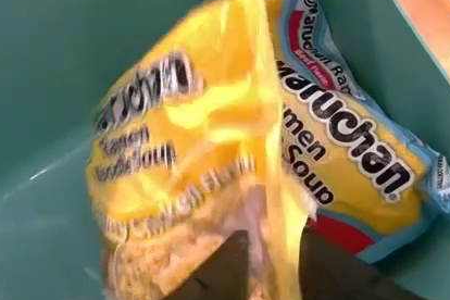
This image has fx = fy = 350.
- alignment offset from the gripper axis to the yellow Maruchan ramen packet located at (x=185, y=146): 3.1cm left and 2.3cm up
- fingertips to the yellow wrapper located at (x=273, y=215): 1.0cm
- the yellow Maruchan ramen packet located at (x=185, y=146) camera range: 13.2cm
